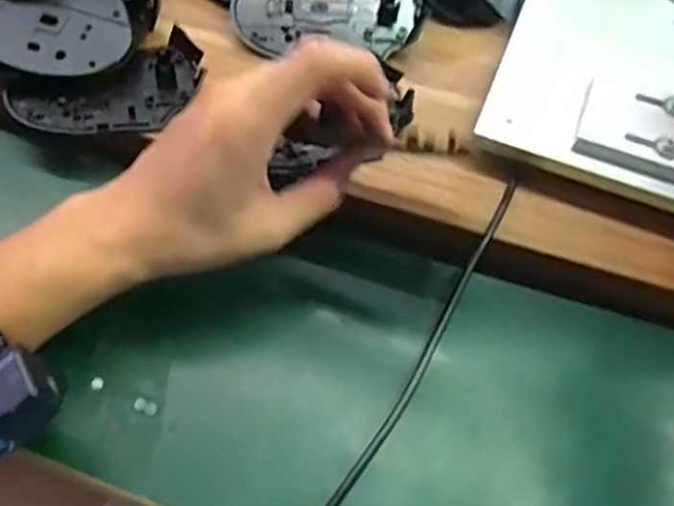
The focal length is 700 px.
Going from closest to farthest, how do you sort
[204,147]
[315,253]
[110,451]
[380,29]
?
[204,147], [110,451], [315,253], [380,29]

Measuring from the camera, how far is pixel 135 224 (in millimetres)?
310

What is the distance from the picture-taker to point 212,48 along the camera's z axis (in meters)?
0.426

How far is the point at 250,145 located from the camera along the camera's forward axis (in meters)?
0.291

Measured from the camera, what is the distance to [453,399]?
0.372 meters

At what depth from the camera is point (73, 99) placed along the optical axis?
0.397 m

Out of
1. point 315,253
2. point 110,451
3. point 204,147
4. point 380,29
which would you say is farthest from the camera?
point 380,29

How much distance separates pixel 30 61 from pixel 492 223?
0.276 m

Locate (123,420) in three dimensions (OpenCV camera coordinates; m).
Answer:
(-0.108, 0.084, 0.342)

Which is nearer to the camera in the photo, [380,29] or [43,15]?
[43,15]

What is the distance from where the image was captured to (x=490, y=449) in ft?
1.165

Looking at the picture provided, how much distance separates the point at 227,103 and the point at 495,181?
16.8 cm

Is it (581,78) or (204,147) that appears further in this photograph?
(581,78)

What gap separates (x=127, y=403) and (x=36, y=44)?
218 millimetres

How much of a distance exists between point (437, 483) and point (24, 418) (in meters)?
0.190

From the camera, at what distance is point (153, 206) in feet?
1.010

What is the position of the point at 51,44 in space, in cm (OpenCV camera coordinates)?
(-17.0, -12.4, 39.3)

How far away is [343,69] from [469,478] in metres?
0.196

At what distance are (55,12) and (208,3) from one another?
0.101m

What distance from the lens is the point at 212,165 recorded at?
0.294 metres

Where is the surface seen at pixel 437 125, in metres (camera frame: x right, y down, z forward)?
(0.055, -0.074, 0.412)

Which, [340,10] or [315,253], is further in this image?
[340,10]

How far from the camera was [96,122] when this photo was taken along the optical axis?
1.277 ft
